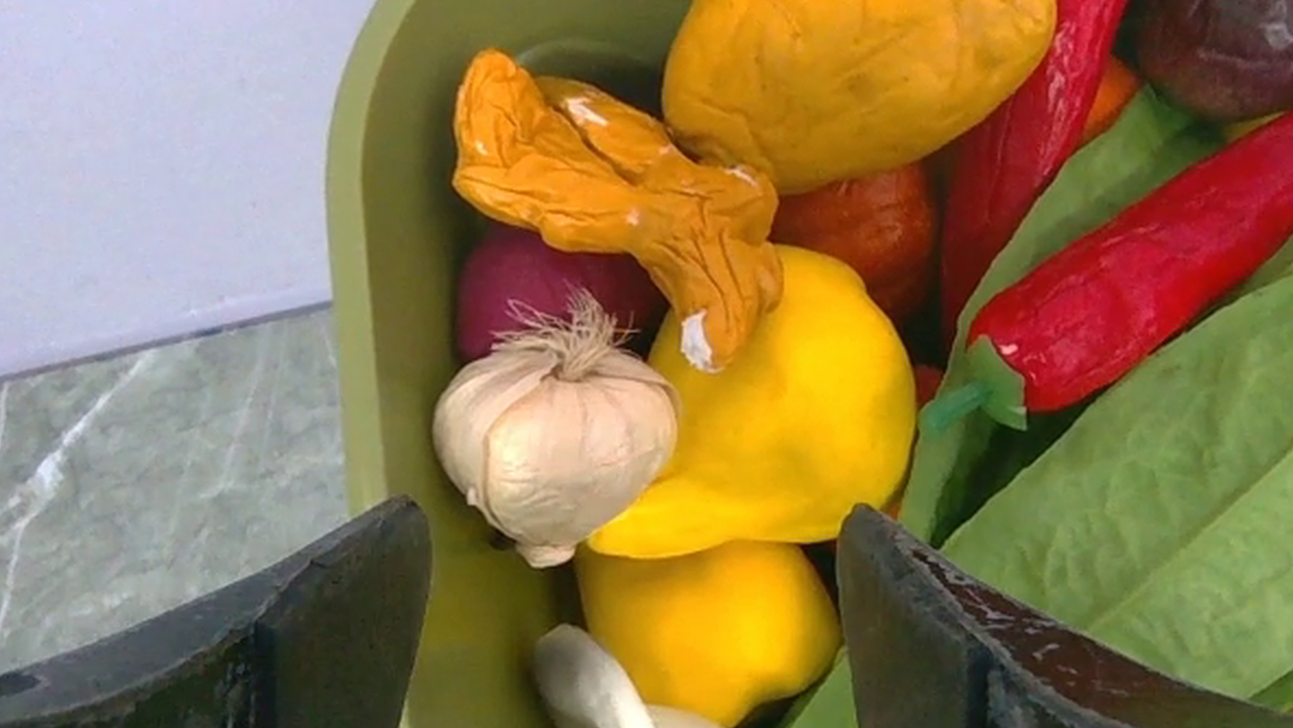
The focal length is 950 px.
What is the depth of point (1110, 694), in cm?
7.4
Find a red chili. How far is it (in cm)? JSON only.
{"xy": [1250, 204], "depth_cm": 20.6}
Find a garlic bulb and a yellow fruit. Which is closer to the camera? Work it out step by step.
Garlic bulb: pixel (558, 431), depth ≈ 18.8 cm
Yellow fruit: pixel (706, 628), depth ≈ 22.9 cm
Depths: 18.8 < 22.9
Closer to the camera: garlic bulb
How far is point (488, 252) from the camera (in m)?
0.218
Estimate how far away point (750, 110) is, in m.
0.204
